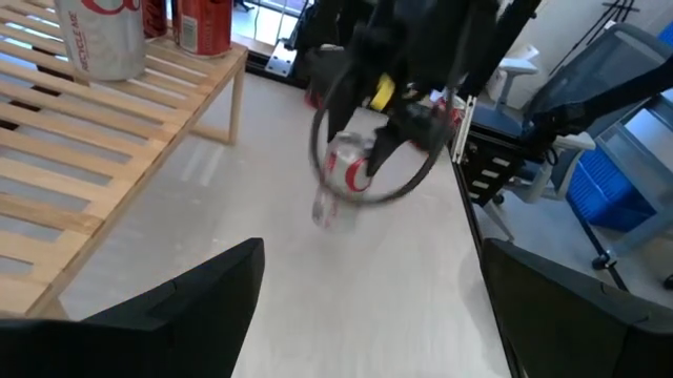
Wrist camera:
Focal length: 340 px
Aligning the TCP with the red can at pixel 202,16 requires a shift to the left.
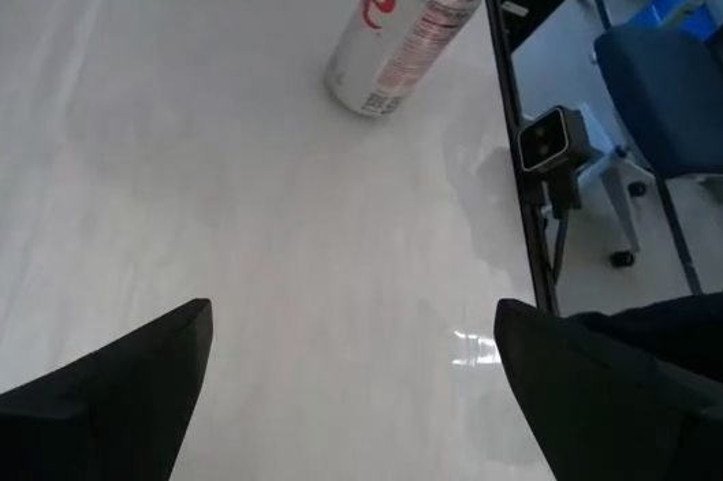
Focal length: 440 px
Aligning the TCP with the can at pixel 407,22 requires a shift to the right.
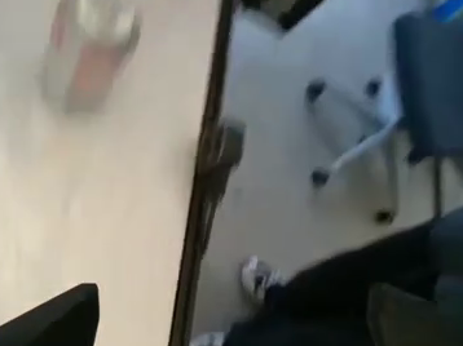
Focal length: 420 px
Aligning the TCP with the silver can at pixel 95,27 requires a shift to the left.
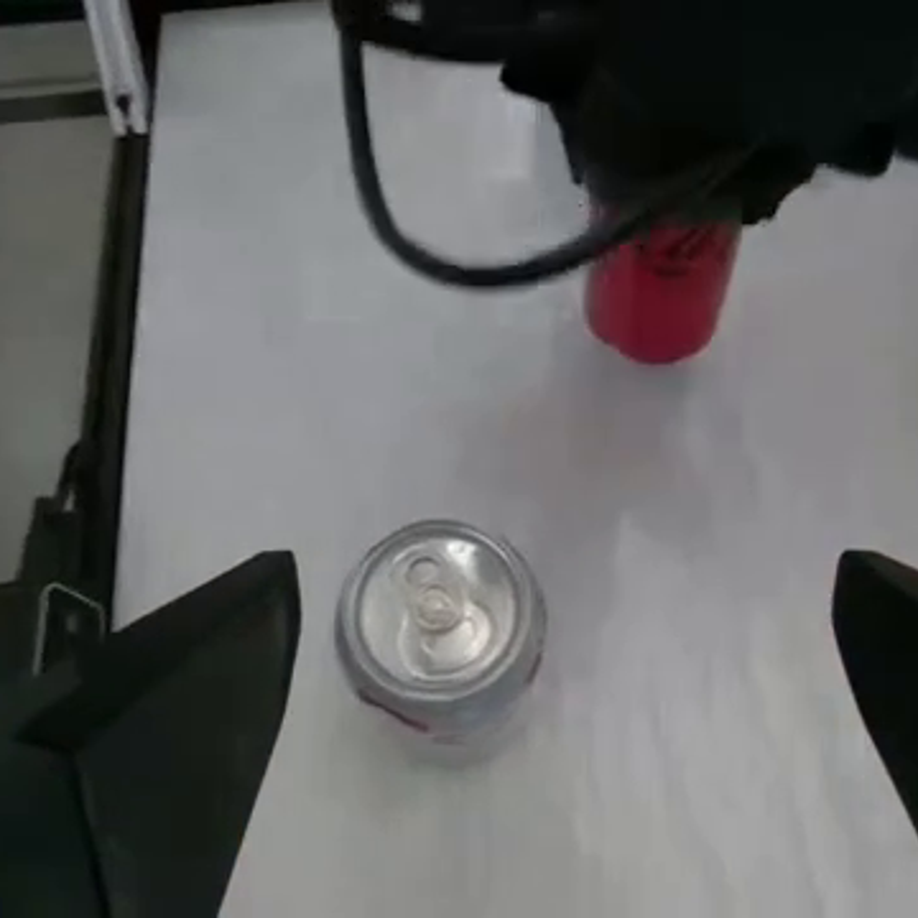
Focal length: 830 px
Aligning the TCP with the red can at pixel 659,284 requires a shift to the right.
